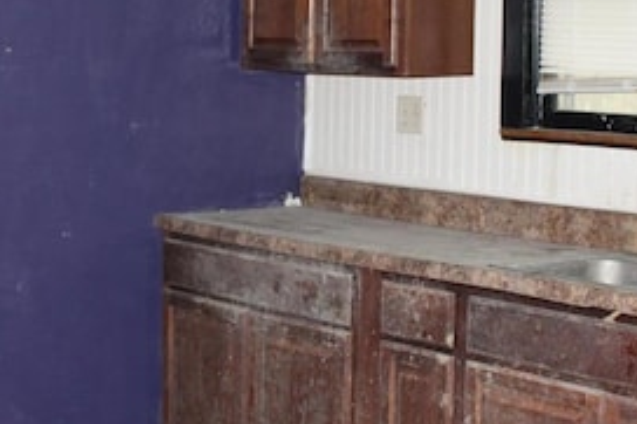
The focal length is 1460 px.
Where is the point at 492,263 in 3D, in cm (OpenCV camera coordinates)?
(45, 13, 377)

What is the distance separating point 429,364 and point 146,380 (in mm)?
1269

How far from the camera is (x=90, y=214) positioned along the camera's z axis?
4577 millimetres

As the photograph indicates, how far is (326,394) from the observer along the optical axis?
4.16 metres

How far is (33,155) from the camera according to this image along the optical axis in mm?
4436

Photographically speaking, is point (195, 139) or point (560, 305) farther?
point (195, 139)

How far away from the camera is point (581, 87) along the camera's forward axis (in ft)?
13.8

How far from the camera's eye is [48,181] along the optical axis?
14.7 feet

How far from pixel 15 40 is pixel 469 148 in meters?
1.42

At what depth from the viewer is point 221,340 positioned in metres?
4.52

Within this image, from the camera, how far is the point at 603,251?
4.11 m

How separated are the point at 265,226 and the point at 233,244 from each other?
0.12m

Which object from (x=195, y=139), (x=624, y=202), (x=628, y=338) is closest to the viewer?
(x=628, y=338)

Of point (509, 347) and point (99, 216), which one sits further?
point (99, 216)

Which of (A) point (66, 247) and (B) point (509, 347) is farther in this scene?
(A) point (66, 247)

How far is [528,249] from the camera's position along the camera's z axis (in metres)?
4.11

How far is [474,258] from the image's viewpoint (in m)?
3.87

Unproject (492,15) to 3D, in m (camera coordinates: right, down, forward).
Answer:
(0.53, -0.60, 4.41)

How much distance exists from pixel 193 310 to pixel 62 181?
578 millimetres

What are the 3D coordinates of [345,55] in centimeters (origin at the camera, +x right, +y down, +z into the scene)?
(8, -48, 445)

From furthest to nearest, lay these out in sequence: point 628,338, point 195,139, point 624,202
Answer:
1. point 195,139
2. point 624,202
3. point 628,338

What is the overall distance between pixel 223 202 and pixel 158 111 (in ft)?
1.35

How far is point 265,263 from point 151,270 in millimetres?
563
